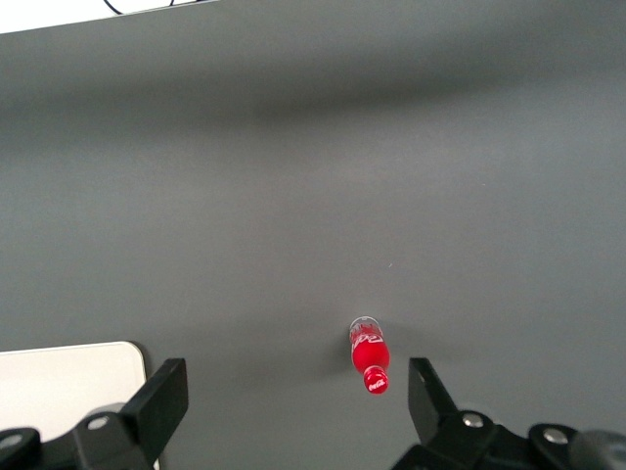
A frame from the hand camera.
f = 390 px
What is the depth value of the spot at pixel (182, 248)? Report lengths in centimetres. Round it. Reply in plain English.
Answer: Along the camera's viewing axis, the spot at pixel (182, 248) is 63 centimetres out.
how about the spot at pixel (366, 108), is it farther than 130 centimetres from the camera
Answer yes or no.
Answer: No.
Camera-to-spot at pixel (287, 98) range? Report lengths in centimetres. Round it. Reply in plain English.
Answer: The spot at pixel (287, 98) sits 61 centimetres from the camera.
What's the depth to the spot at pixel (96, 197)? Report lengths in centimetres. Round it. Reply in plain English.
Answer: The distance from the camera to the spot at pixel (96, 197) is 63 centimetres.
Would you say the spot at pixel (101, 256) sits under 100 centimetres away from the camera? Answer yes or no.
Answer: Yes.
